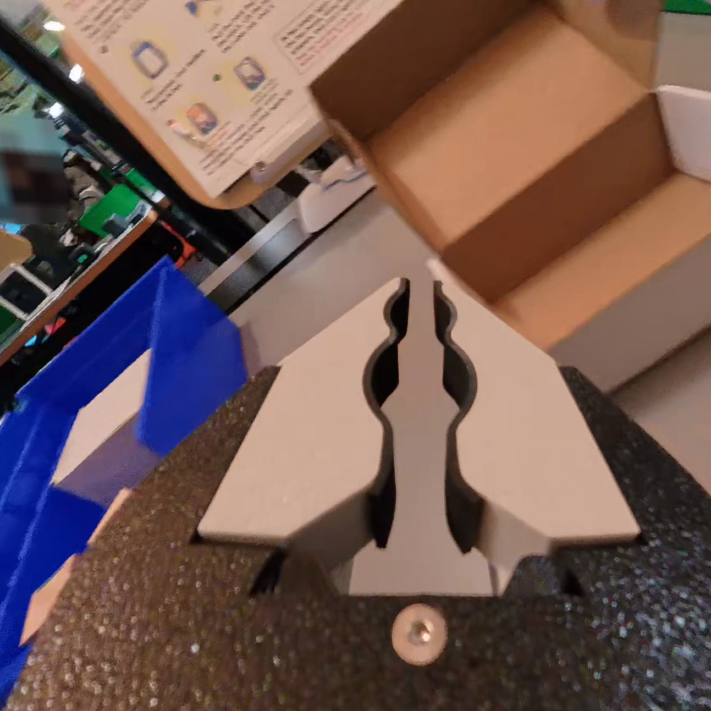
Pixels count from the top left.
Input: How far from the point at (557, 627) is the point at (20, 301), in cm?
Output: 221.4 centimeters or so.
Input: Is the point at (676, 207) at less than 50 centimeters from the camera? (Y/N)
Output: Y
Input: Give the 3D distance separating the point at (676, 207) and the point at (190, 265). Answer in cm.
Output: ~358.2 centimeters
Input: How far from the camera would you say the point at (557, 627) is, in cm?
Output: Roughly 4.9 centimeters.
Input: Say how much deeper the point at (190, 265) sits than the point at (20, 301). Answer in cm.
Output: Looks like 161.3 centimeters.
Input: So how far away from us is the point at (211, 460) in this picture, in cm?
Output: Its depth is about 8.1 centimeters.
